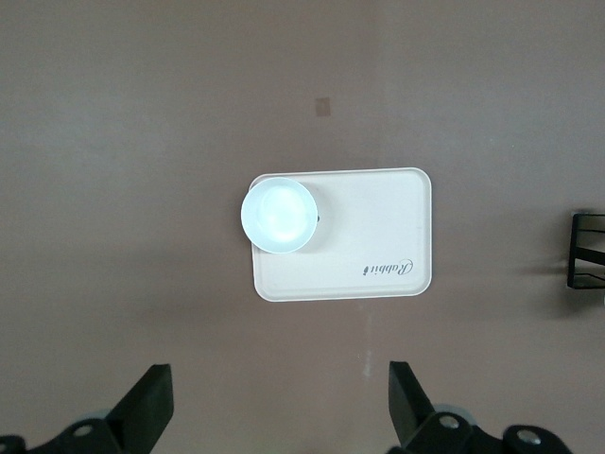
- depth at the surface at [95, 392]: 66.6 centimeters
- camera-to-surface at [571, 223] distance: 62.5 centimeters
- lens-to-surface at [196, 247] distance: 63.1 centimeters
- viewer distance to the surface at [340, 57]: 59.0 centimeters
- measured depth of the surface at [555, 187]: 61.7 centimeters
- dist the surface at [571, 223] to the surface at [555, 187]: 7.0 centimeters
